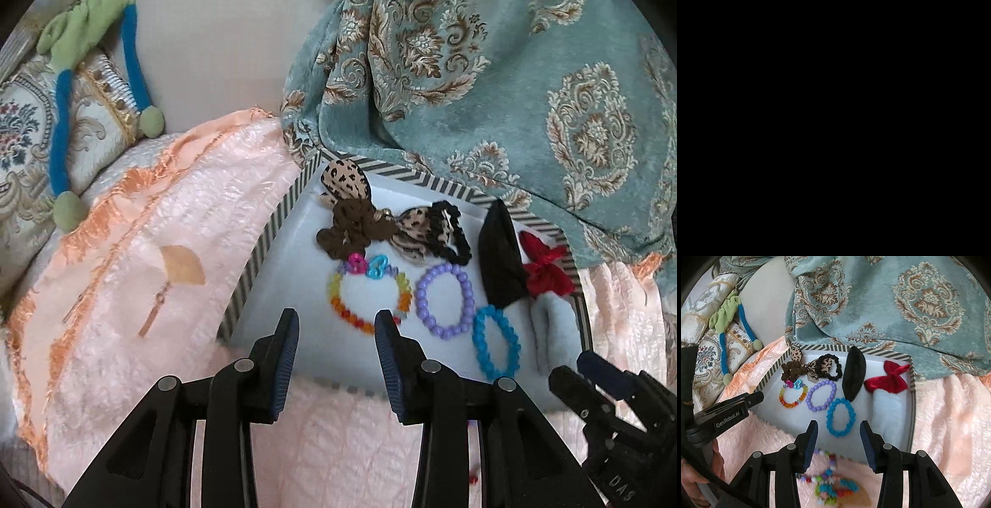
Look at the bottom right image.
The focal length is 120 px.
depth of the striped-rimmed white tray near (772, 370)
Give it in mm. Answer in JSON.
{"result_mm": 284}

Which is more close to camera, the point at (857, 445) or the point at (784, 450)? Answer in JSON.
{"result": "point at (784, 450)"}

From the camera, how far is the point at (798, 445), in mm? Answer in JSON.
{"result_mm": 78}

Tell me if the point at (899, 421) is farther away than the point at (930, 327). Answer in JSON.
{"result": false}

The point at (836, 484) is how far from the camera, in mm? Answer in JSON.
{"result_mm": 136}

